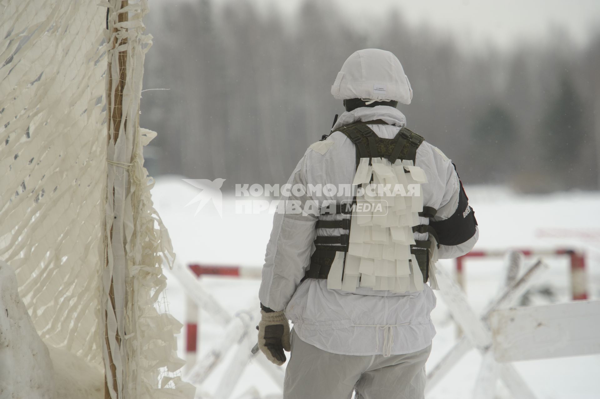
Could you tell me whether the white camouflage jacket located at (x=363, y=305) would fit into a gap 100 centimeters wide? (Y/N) Y
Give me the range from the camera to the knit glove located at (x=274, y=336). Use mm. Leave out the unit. 1921
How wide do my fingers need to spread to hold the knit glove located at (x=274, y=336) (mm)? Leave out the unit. 104
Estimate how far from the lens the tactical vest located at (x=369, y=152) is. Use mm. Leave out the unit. 1800
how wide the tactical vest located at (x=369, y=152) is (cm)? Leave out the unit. 46.7
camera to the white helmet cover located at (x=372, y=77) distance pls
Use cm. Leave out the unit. 185.2
